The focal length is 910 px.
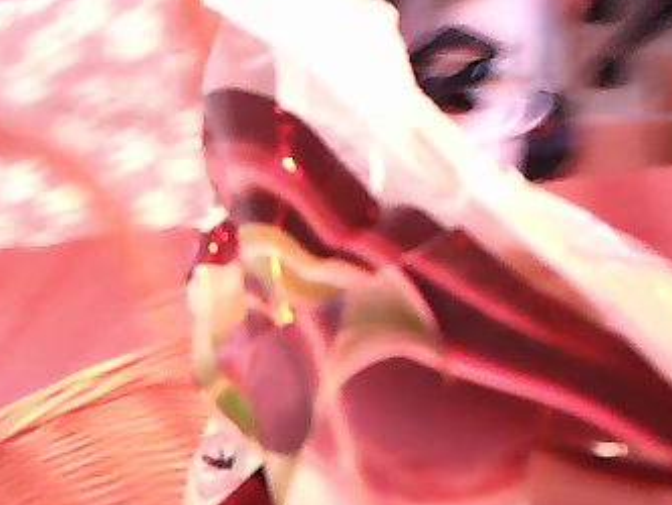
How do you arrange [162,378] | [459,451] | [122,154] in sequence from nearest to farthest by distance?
[459,451] < [162,378] < [122,154]

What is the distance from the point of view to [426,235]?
0.333 ft

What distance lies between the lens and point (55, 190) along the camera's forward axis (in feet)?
2.381

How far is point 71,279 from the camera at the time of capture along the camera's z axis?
67.7 cm

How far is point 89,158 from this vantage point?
27.67 inches

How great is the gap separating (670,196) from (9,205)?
50.6 cm

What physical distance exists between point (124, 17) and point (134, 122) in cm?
7.7

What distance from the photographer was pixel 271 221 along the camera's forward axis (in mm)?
108

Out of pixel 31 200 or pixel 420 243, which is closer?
pixel 420 243

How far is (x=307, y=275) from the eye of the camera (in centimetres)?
10.4

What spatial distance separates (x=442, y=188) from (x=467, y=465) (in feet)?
0.101

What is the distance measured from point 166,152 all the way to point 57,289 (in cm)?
12.8

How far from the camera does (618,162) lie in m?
1.793

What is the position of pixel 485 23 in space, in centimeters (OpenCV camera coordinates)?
(27.8, -42.6, 170.4)

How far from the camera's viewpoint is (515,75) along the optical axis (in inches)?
59.83

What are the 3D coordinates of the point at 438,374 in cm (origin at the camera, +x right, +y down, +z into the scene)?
(1.1, 1.3, 9.7)

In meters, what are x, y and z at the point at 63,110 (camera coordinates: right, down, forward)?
(-0.204, -0.106, 0.689)

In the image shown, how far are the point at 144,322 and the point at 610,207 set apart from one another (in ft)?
1.005

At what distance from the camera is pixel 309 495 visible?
99mm

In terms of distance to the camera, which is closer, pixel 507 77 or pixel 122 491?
pixel 122 491

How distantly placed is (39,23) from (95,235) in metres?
0.164

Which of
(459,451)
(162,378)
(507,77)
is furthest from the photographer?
(507,77)

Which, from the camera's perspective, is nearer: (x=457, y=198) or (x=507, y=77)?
(x=457, y=198)
